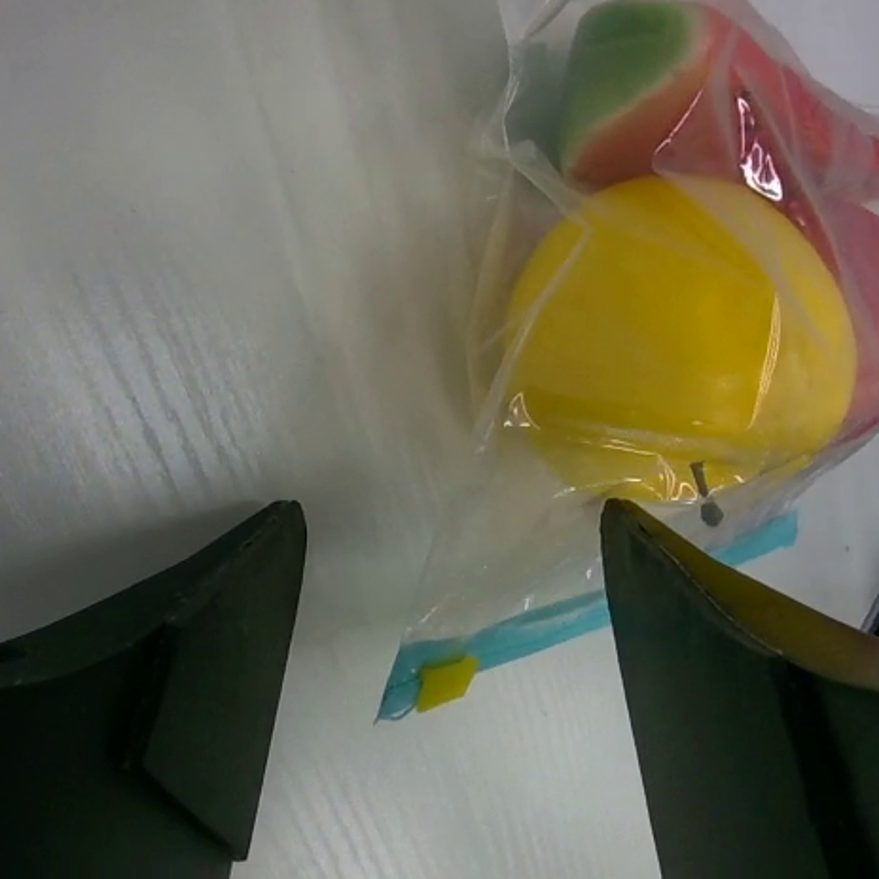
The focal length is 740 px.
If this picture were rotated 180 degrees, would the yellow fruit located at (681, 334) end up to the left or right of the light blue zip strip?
Left
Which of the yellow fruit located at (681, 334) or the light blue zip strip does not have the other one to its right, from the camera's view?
The yellow fruit
